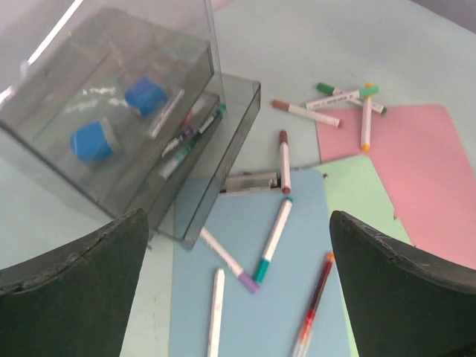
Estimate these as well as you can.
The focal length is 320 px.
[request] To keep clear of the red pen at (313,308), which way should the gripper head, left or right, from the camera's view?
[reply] Left.
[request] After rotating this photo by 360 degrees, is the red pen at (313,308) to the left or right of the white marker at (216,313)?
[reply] Right.
